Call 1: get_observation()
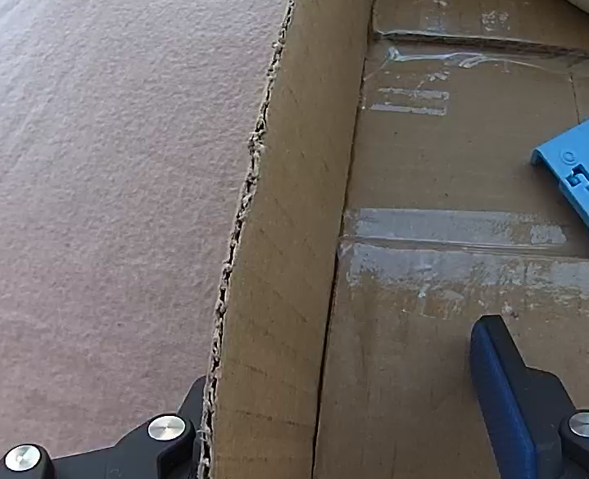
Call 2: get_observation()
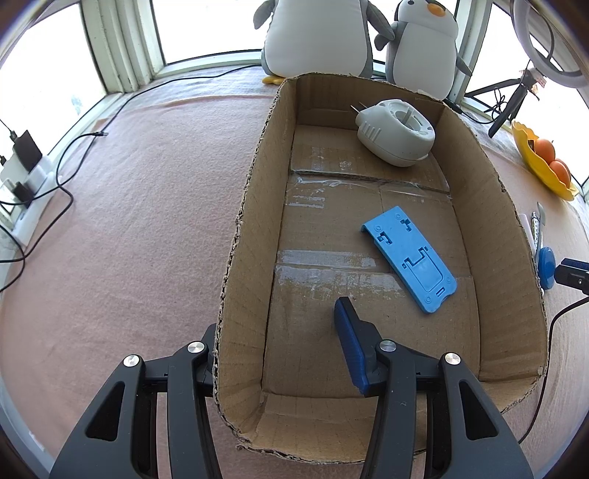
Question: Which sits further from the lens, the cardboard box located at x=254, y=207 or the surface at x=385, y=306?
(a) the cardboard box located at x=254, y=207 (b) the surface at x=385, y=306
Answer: b

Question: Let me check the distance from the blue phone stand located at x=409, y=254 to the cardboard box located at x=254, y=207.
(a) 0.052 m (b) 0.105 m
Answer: b

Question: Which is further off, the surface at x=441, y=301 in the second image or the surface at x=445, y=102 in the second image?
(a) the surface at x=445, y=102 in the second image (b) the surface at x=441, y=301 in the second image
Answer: a

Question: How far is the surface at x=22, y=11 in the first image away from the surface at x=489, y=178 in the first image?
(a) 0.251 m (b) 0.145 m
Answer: a

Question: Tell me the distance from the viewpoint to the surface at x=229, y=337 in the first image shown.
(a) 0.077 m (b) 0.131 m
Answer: a

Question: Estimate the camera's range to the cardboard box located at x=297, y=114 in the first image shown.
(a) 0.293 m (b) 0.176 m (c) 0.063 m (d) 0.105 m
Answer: d

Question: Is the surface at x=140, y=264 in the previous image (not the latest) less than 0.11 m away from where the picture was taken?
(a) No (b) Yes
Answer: a

